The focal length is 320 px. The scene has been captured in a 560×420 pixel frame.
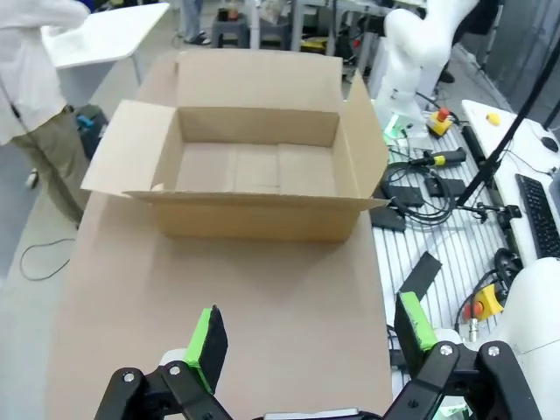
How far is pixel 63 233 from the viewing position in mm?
1494

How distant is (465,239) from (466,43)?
12.604 feet

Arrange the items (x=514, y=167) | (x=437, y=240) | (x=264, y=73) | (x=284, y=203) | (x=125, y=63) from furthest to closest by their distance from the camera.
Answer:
(x=125, y=63) → (x=514, y=167) → (x=437, y=240) → (x=264, y=73) → (x=284, y=203)

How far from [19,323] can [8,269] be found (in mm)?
347

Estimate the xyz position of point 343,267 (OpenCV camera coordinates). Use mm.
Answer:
(118, 97, 564)

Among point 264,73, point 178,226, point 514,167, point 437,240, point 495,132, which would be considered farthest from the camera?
point 495,132

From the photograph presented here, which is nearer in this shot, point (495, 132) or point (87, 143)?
point (495, 132)

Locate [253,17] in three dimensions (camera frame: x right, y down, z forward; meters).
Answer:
(-0.178, -1.391, 1.947)

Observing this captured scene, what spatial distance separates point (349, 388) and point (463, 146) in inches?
37.88

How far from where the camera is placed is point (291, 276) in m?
0.547

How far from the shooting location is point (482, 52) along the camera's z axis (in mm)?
2933

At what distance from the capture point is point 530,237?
731 mm

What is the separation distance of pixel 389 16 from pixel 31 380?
81.55 inches

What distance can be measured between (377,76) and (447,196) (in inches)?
62.70

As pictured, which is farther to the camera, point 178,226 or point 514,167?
point 514,167

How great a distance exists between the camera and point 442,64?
2.278ft

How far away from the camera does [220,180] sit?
0.651 m

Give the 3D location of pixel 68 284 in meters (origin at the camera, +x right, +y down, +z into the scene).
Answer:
(-0.394, 0.133, 0.496)

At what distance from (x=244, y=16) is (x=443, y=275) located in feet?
7.850

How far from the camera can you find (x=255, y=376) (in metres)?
0.449

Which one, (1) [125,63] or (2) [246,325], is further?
(1) [125,63]

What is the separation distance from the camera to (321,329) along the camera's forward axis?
49.8cm

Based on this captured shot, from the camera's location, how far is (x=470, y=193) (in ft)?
2.296
